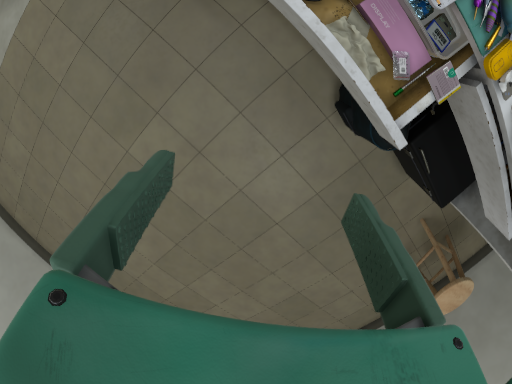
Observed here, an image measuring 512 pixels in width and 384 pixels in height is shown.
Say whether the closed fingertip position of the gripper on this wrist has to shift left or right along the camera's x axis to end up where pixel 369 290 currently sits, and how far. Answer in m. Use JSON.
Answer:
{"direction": "right", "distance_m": 0.047}

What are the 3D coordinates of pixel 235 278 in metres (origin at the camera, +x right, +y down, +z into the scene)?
(-0.125, 0.526, 1.507)

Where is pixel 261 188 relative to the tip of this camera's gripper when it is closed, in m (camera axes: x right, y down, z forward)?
(0.021, -0.015, 1.058)

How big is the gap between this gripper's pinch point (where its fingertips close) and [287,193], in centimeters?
107.7

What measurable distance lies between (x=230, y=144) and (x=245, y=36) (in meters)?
0.462

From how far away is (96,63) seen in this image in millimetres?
911

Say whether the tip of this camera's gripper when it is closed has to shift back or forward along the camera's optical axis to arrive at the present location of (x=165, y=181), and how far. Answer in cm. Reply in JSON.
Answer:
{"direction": "back", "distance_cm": 2.0}

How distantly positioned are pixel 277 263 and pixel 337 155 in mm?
701

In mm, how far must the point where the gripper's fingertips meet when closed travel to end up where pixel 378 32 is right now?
323

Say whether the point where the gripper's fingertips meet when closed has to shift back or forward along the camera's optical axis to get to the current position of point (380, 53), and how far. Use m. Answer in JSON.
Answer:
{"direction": "forward", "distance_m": 0.176}

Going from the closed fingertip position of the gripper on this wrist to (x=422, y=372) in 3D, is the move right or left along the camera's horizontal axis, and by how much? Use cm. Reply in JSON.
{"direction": "right", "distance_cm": 3.2}

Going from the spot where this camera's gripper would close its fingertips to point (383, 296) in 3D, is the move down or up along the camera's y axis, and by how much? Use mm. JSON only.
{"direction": "down", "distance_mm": 45}

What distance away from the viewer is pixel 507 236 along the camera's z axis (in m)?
0.426

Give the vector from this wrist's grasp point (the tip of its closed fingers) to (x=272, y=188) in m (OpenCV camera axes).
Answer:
(0.072, -0.015, 1.057)

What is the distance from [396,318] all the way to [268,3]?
1064 mm

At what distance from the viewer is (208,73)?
3.133ft

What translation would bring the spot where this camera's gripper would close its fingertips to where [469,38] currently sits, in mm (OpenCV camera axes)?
(300, -217, 85)

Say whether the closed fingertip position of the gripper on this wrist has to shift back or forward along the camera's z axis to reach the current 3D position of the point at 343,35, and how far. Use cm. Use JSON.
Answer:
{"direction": "forward", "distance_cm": 16.3}

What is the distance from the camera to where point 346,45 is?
0.314 metres

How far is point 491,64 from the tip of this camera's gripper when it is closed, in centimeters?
37.5
